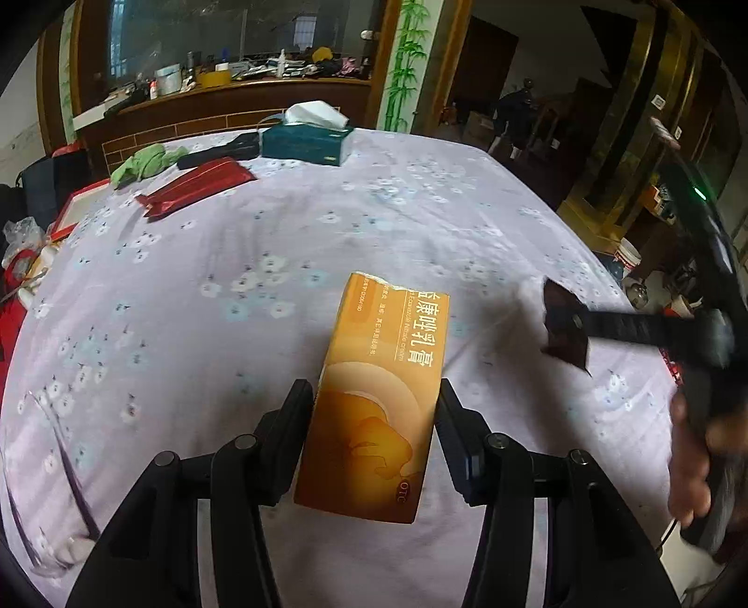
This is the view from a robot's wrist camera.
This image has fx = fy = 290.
Q: Which way, left or right, is the correct direction to pan the camera to centre the wooden sideboard @ (x=233, y=100)?
A: left
Q: Suppose you stand behind the camera facing the same way. Which shoulder, left or right, is the wooden sideboard @ (x=233, y=100) farther from?
A: right
